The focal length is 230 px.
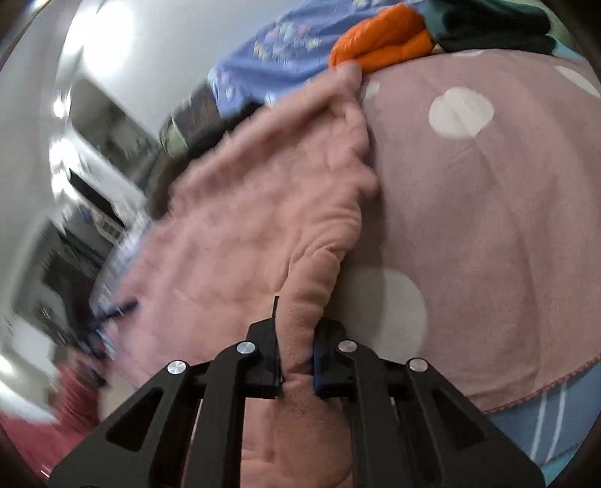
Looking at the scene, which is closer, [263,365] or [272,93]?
[263,365]

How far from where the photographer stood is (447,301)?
10.0 cm

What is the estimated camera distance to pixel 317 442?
6.6 centimetres

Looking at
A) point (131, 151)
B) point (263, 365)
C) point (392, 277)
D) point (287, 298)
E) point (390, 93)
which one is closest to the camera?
point (263, 365)

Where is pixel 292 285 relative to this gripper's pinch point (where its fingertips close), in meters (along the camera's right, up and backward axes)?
(-0.003, 0.018, 0.025)

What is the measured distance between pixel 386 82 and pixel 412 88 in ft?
0.251

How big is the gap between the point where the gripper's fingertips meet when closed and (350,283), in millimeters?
39

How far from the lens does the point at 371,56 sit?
0.973 ft

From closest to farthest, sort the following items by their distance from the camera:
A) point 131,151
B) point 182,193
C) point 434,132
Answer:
point 434,132 < point 182,193 < point 131,151

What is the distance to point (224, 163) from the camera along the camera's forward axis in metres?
0.320

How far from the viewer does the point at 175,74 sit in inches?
46.68

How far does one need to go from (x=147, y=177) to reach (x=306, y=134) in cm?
345.6

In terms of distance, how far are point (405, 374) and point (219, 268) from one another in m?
0.197

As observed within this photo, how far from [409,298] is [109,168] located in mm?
3683

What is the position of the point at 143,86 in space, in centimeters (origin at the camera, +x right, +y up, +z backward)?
(-130.0, 133.3, -127.3)

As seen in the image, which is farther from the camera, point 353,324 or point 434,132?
point 434,132

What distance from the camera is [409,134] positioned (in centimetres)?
17.5

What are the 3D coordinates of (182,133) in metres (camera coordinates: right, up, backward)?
(-0.851, 0.816, -1.413)

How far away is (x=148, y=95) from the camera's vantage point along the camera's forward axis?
1.354 m

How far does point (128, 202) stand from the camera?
9.051 feet

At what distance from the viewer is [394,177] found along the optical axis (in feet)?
0.537

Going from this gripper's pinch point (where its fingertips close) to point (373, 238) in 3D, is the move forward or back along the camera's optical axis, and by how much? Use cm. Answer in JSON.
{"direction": "forward", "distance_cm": 2.3}

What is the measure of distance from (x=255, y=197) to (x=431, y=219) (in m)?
0.192

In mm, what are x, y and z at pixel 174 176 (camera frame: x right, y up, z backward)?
(-379, 210, -620)

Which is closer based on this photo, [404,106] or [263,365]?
[263,365]

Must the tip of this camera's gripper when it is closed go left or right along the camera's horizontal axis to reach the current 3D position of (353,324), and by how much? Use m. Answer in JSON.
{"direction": "right", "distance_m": 0.032}

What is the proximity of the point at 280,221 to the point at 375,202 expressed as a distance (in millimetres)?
83
